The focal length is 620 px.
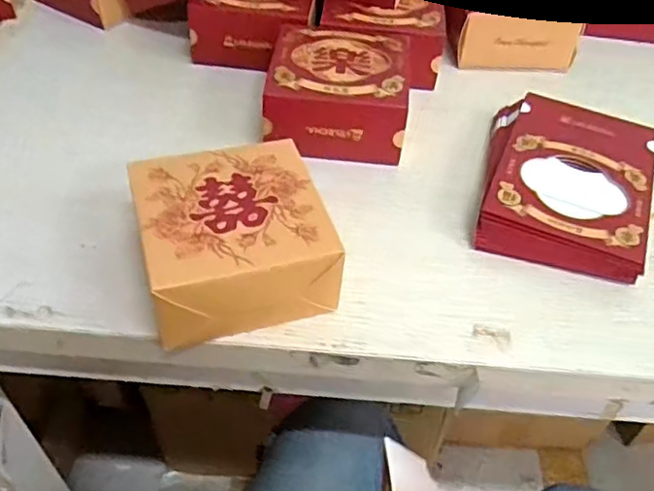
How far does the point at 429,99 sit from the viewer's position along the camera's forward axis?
528 millimetres

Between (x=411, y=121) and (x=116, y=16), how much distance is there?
0.297 meters

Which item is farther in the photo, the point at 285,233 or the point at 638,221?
the point at 638,221

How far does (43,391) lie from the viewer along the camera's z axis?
0.808m

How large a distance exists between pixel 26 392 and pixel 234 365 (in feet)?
1.676

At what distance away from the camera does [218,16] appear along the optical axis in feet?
1.673

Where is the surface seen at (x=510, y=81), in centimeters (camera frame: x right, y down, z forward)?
(16.2, -14.5, 54.9)

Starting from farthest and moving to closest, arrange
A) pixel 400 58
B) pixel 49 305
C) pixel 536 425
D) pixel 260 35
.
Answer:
pixel 536 425
pixel 260 35
pixel 400 58
pixel 49 305

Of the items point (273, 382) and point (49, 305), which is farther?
point (273, 382)

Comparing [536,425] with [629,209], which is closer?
[629,209]

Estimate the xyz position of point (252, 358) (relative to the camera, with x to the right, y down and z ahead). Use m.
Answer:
(-0.046, 0.070, 0.383)

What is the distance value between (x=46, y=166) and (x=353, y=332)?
0.241 metres

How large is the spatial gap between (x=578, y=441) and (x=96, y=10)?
96.8cm

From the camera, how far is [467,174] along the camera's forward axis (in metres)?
0.457

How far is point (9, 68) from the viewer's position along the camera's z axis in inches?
20.38

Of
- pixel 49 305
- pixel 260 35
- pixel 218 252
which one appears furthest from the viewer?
pixel 260 35

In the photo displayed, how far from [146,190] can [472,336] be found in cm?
20.1

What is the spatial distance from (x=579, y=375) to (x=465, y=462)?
2.639 ft

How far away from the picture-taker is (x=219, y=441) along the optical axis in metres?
0.889

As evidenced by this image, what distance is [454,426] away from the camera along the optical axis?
1060 mm

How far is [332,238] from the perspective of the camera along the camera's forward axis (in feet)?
1.096

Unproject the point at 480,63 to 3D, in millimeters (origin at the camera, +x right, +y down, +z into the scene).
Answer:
(137, -162, 553)

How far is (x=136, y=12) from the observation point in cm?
56.4
